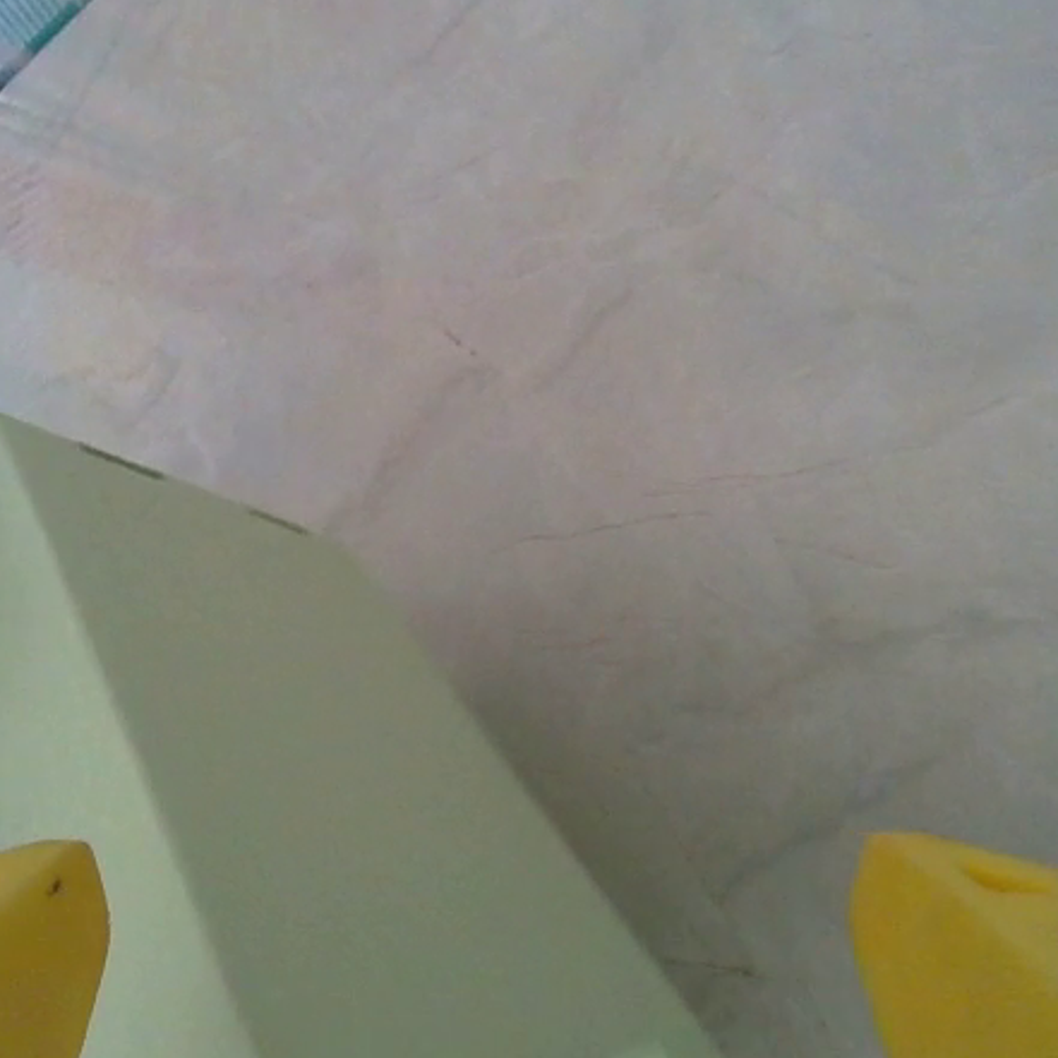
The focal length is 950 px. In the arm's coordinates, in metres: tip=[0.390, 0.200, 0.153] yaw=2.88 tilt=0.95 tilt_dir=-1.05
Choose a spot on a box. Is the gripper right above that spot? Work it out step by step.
Box: pixel (185, 689)
Going straight down, the gripper lands at: (957, 772)
Error right in the image ~ -0.069 m
Error up in the image ~ 0.020 m
Image right, in the arm's axes = (cos(yaw), sin(yaw)) = (cos(2.88), sin(2.88)) = (-0.966, 0.259)
Image up, in the arm's axes = (-sin(yaw), cos(yaw)) = (-0.259, -0.966)
Move = error right * image right + error up * image up = -0.069 * (-0.966, 0.259) + 0.020 * (-0.259, -0.966) = (0.061, -0.037) m
New position = tip + move = (0.390, 0.200) + (0.061, -0.037) = (0.451, 0.163) m
Distance to move = sqrt(0.061**2 + (-0.037)**2) = 0.071 m
Lined up (within 0.02 m)? 0.071 >= 0.02, so no
